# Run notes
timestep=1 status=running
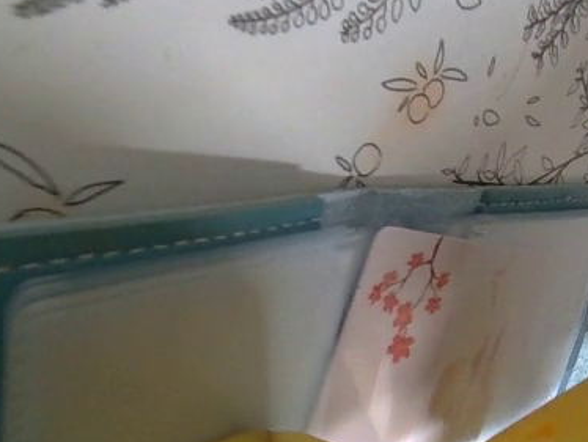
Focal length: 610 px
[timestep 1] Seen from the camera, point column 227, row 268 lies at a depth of 8.1 centimeters.
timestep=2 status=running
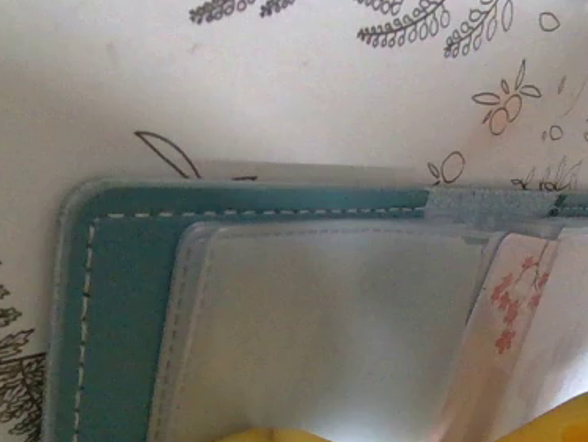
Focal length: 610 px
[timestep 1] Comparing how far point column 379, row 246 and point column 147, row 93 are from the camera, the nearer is point column 147, row 93.
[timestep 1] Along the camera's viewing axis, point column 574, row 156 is 13.9 centimeters out.
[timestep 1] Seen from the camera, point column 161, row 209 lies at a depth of 7.9 centimeters.
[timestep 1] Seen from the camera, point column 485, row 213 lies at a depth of 11.5 centimeters.
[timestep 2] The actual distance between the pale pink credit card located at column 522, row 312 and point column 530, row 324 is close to 0.7 centimeters.
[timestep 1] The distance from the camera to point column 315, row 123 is 9.0 centimeters.
